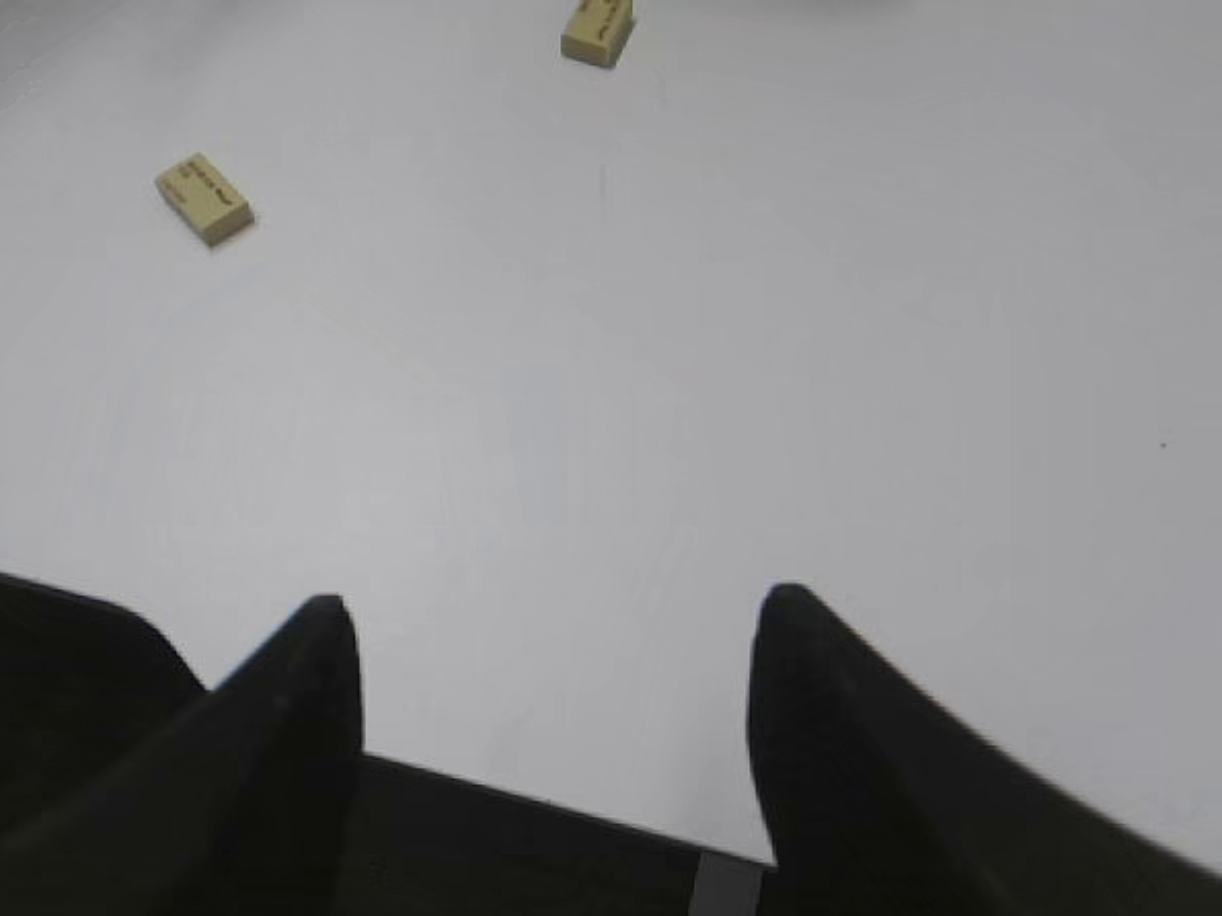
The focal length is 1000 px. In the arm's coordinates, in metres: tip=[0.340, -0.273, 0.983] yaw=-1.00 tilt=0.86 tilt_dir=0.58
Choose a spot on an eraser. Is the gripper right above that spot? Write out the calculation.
Eraser: pixel (200, 194)
Where the gripper would land: (559, 825)
Error right in the image ~ -0.131 m
Error up in the image ~ 0.223 m
Image right, in the arm's axes = (cos(yaw), sin(yaw)) = (cos(-1.00), sin(-1.00)) = (0.540, -0.841)
Image up, in the arm's axes = (-sin(yaw), cos(yaw)) = (0.841, 0.540)
Move = error right * image right + error up * image up = -0.131 * (0.540, -0.841) + 0.223 * (0.841, 0.540) = (0.117, 0.231) m
New position = tip + move = (0.340, -0.273) + (0.117, 0.231) = (0.457, -0.042) m
Distance to move = sqrt(0.117**2 + 0.231**2) = 0.259 m
Lined up (within 0.02 m)? 0.259 >= 0.02, so no
